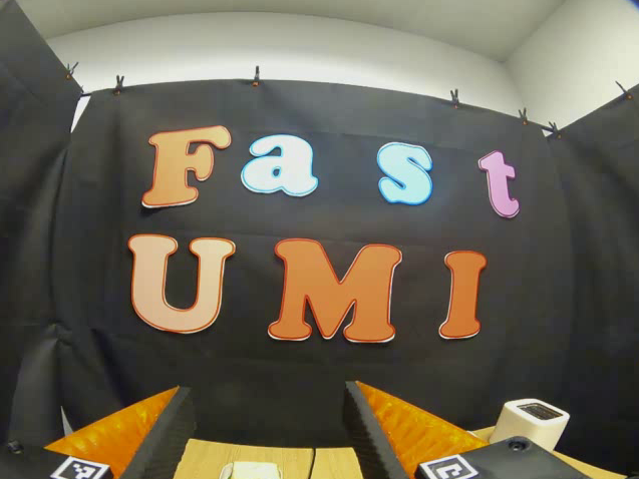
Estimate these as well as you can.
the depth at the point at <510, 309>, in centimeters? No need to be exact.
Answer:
82 centimeters
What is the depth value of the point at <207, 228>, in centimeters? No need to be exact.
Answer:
88 centimeters
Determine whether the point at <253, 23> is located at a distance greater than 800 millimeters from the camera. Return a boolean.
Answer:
True
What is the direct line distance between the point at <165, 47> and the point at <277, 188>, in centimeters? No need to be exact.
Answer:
120 centimeters
